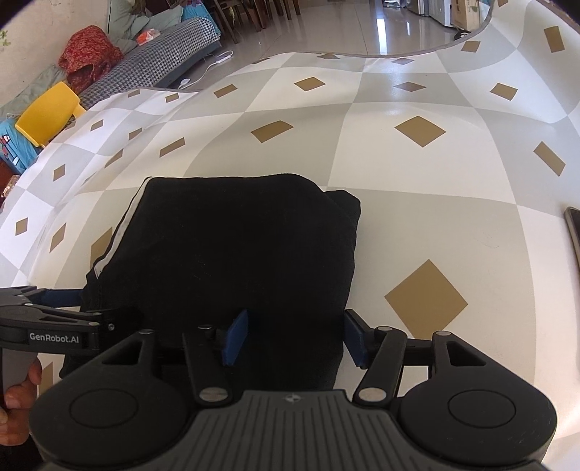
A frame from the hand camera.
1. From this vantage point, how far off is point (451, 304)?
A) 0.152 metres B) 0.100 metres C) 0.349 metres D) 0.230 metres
A)
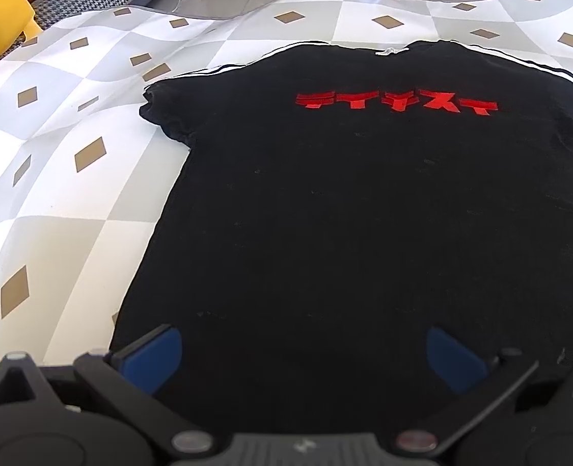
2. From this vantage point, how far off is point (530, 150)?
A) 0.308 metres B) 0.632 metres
A)
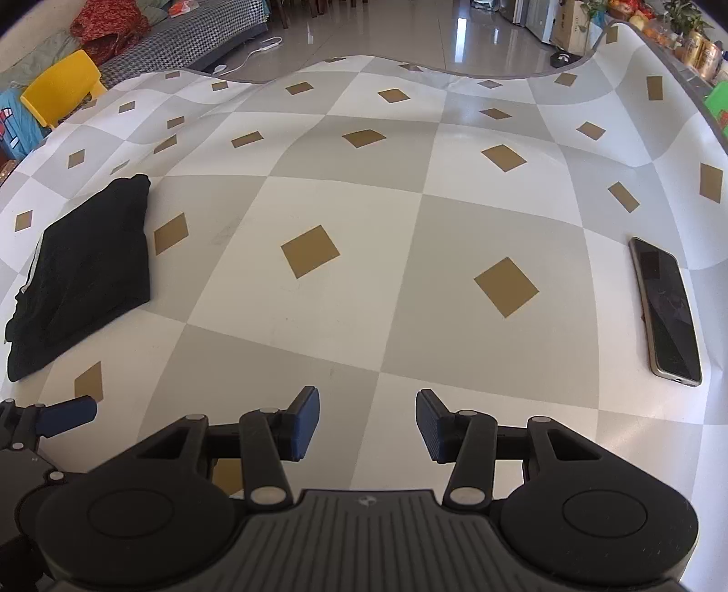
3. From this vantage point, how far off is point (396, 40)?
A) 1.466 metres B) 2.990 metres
A)
